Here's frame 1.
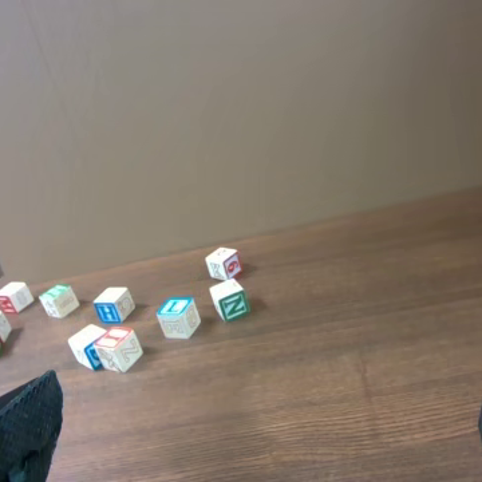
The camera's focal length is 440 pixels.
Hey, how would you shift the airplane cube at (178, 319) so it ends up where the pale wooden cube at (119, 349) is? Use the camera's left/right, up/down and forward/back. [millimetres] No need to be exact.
51 millimeters left, 24 millimeters down and 24 millimeters back.
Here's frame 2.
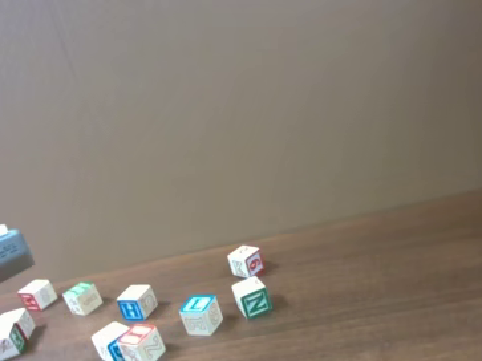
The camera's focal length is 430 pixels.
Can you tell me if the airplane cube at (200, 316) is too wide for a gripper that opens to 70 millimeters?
No.
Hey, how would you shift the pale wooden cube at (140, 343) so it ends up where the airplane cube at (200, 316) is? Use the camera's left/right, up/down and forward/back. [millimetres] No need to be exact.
53 millimeters right, 21 millimeters up and 27 millimeters forward.
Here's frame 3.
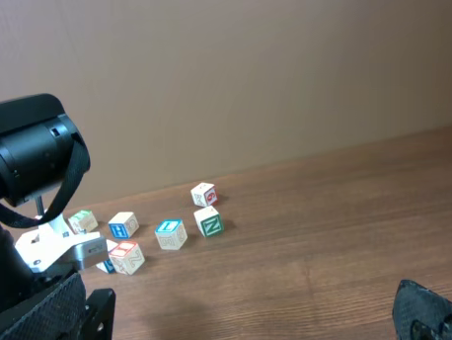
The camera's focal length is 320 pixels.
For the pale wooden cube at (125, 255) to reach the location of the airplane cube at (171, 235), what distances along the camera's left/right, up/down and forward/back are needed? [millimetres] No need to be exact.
53 millimeters right, 21 millimeters up and 27 millimeters forward.
